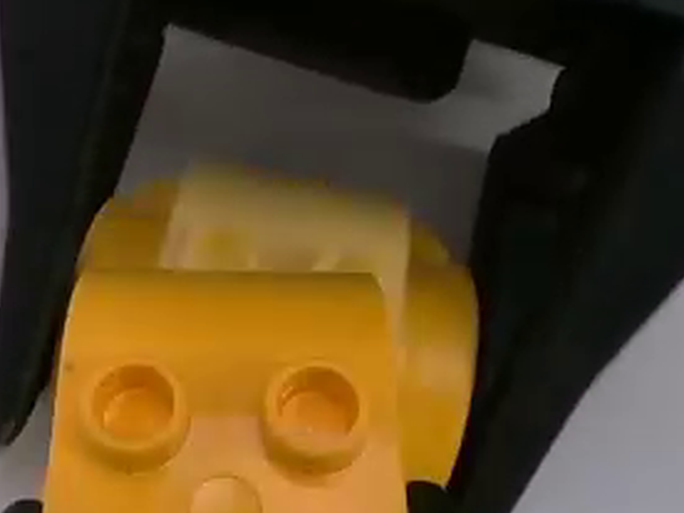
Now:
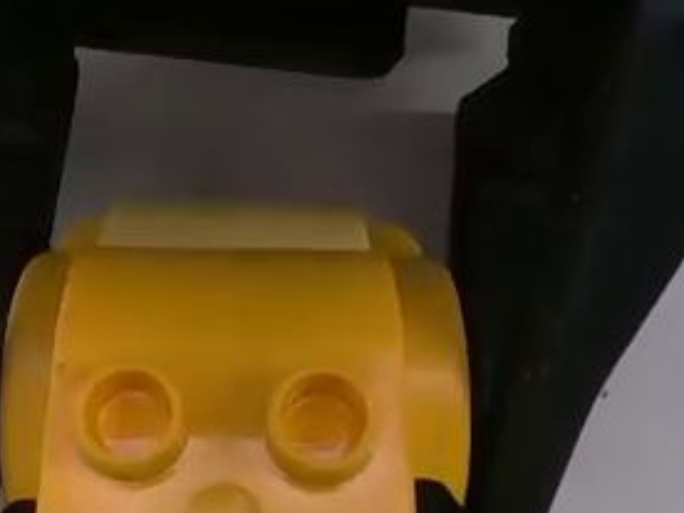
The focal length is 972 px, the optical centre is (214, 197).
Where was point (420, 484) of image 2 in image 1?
on the gripper
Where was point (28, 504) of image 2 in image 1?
on the gripper
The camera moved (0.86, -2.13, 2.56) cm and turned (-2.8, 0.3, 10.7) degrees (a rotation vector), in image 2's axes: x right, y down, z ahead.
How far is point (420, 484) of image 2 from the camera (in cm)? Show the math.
In image 1: it moves with the camera, so can't triangulate
Estimated depth ≈ 9.1 cm
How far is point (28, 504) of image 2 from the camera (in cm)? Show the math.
In image 1: it moves with the camera, so can't triangulate
Estimated depth ≈ 8.8 cm
